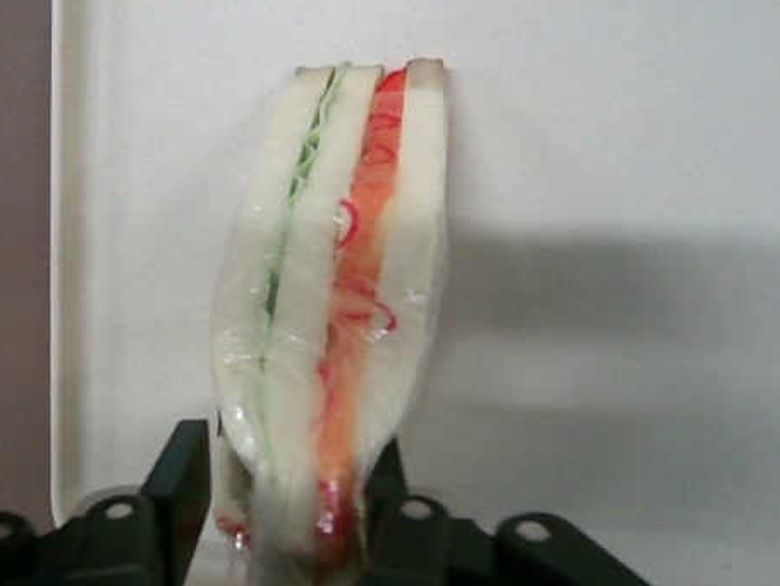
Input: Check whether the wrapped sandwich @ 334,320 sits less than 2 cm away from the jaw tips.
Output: No.
